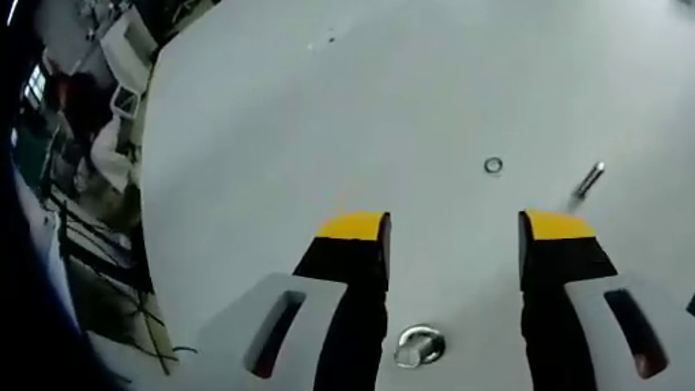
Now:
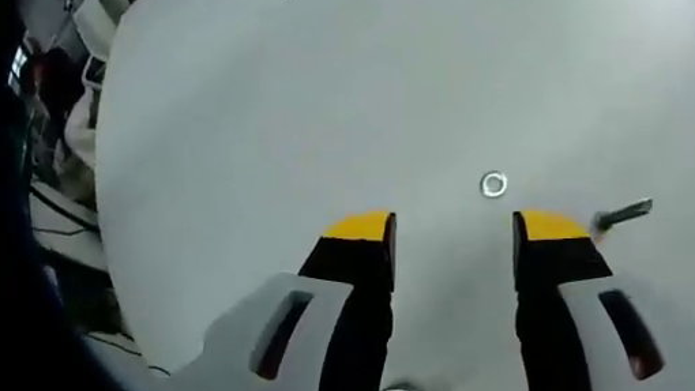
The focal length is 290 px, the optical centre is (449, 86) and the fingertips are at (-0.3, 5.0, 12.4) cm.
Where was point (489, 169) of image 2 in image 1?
[491, 157]
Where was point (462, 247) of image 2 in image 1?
[471, 213]
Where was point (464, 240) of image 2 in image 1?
[472, 208]
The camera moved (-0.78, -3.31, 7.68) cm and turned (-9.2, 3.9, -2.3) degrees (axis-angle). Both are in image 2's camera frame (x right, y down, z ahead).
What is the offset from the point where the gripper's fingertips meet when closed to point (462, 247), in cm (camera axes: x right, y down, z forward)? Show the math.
Match in image 1: (471, 213)
Lens distortion: significant, but it mostly cancels in the depth
Corrected for the turn = (471, 213) rotated by (9.2, -3.9, 2.3) degrees = (447, 161)
Shift in y = 161 − 247 = -86 px
Pixels from centre = 161 − 86 = 75 px
Depth = (focal length × move down − pixels from centre × move ahead) / shift = (290 × (-3.31) − 75 × 7.68) / (-86) = (-959.9 − 576) / (-86) = -1535.9 / (-86) = 17.9 cm
Right of the camera ≈ 0.9 cm
Down from the camera ≈ 11.2 cm
From the fingertips = (right, down, depth) − fingertips = (0.9, 11.2, 17.9) − (-0.3, 5.0, 12.4) = (1.2, 6.2, 5.5) cm
Between the fingers? no
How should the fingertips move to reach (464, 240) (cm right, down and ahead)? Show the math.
Match in image 1: (472, 208)
Lens distortion: significant, but it mostly cancels in the depth
Corrected for the turn = (472, 208) rotated by (9.2, -3.9, 2.3) degrees = (448, 156)
Shift in y = 156 − 240 = -84 px
Pixels from centre = 156 − 86 = 70 px
Depth = (focal length × move down − pixels from centre × move ahead) / shift = (290 × (-3.31) − 70 × 7.68) / (-84) = (-959.9 − 537.6) / (-84) = -1497.5 / (-84) = 17.8 cm
Right of the camera ≈ 1.0 cm
Down from the camera ≈ 10.5 cm
From the fingertips = (right, down, depth) − fingertips = (1.0, 10.5, 17.8) − (-0.3, 5.0, 12.4) = (1.3, 5.5, 5.4) cm
Between the fingers? no
